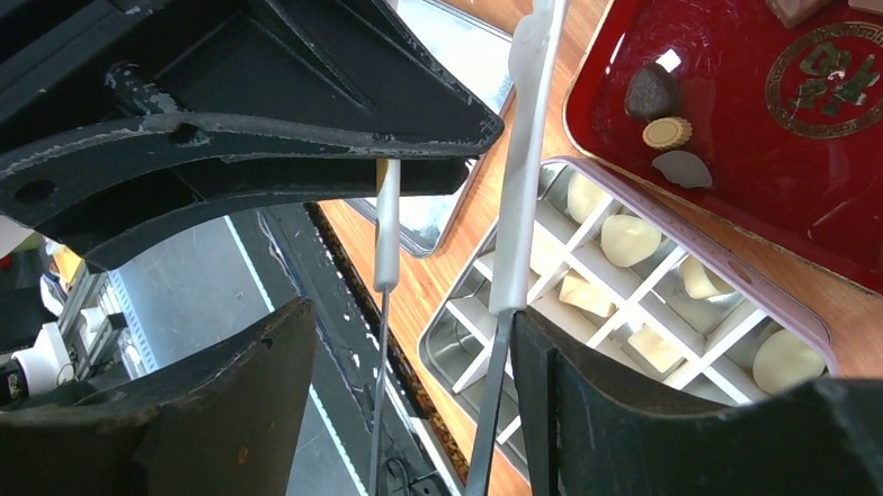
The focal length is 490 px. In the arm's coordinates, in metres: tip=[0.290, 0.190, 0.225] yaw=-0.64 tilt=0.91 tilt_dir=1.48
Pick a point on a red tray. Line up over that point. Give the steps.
Red tray: pixel (812, 167)
Spot straight below the gripper: (581, 250)
Error right in the picture ≈ 0.107 m
Error up in the picture ≈ 0.047 m
Picture right, in the arm's axes = (cos(yaw), sin(yaw)) = (cos(-0.64), sin(-0.64)) = (0.802, -0.597)
Picture up, in the arm's axes = (-sin(yaw), cos(yaw)) = (0.597, 0.802)
Move = error right × picture right + error up × picture up = 0.107 × (0.802, -0.597) + 0.047 × (0.597, 0.802) = (0.114, -0.026) m
Goal = tip + move = (0.290, 0.190) + (0.114, -0.026) = (0.404, 0.164) m
Distance to move = √(0.114² + (-0.026)²) = 0.117 m
Lined up already (within 0.02 m)? 0.117 ≥ 0.02, so no
